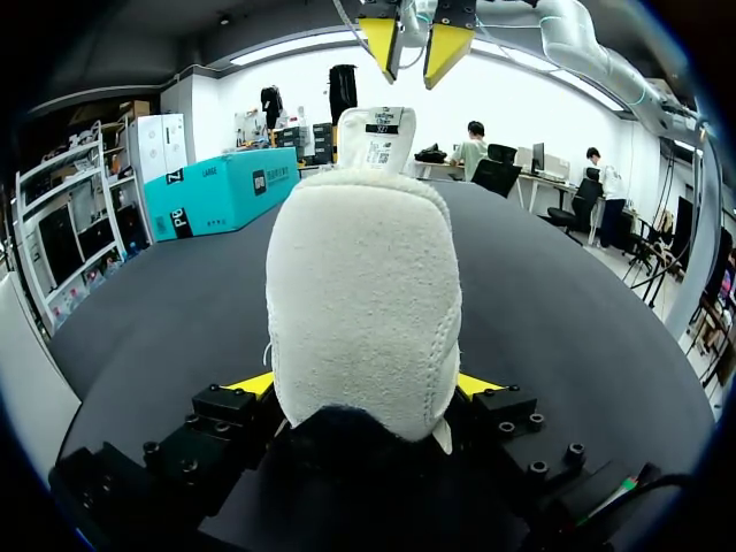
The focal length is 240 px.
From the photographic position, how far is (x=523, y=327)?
175 millimetres

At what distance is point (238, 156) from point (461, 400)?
20.37 inches

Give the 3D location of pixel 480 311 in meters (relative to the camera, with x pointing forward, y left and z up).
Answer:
(0.199, -0.102, -0.026)

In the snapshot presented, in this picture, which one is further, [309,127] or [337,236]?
[309,127]

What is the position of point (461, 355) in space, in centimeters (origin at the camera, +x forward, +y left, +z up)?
(15.7, -6.8, -5.2)

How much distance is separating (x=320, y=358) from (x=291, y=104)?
356.7 centimetres

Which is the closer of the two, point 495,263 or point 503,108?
point 495,263

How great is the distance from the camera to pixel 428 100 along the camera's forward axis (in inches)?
92.78

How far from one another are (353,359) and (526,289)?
240 millimetres

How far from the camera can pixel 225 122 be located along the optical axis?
2624 mm

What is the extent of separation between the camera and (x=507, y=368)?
142 millimetres

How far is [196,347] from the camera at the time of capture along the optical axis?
164 millimetres

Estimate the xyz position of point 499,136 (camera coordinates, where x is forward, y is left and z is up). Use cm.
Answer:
(246.2, -179.8, 195.6)

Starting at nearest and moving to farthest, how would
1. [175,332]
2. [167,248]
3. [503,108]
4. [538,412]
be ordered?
[538,412] → [175,332] → [167,248] → [503,108]

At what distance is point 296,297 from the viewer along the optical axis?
6.5cm

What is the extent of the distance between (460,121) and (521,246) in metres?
3.072

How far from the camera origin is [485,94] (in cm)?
219.2

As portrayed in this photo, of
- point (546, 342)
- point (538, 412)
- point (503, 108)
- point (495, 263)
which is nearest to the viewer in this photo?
point (538, 412)

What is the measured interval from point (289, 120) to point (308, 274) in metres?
3.505

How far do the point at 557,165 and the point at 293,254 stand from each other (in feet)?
13.600

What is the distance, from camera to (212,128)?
8.120 feet

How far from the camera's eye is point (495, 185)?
1.806 meters

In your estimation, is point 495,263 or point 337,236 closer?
point 337,236
